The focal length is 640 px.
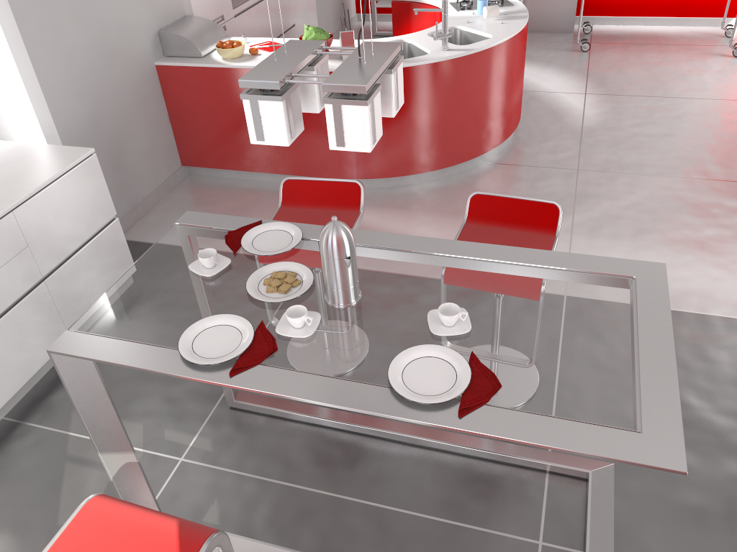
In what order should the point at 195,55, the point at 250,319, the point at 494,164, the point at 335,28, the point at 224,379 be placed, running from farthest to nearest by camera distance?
the point at 335,28 → the point at 494,164 → the point at 195,55 → the point at 250,319 → the point at 224,379

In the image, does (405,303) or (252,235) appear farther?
(252,235)

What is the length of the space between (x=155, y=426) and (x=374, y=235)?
145cm

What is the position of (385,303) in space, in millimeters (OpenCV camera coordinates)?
(51, 83, 1912)

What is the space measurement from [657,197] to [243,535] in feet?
11.0

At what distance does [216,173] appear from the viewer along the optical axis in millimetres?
4870

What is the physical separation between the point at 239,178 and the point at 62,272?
6.17 ft

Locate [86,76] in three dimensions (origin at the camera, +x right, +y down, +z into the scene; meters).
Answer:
(-1.69, -1.20, 3.82)

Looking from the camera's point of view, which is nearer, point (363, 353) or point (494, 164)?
point (363, 353)

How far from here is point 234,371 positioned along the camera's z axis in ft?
5.64

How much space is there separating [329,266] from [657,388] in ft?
3.01

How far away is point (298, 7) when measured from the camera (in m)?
6.49

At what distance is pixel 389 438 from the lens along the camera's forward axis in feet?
8.99

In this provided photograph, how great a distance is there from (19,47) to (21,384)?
1.78 meters

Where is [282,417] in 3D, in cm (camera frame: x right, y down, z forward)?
(-39, 64, 289)

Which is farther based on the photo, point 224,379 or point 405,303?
point 405,303

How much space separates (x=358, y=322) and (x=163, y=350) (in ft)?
1.83

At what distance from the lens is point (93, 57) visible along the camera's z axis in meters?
3.85

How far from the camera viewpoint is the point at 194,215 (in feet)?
7.93

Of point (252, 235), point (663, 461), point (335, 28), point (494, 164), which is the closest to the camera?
point (663, 461)

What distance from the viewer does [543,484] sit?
2.52 m

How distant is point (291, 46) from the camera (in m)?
1.60

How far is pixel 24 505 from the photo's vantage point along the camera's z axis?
2.60 meters
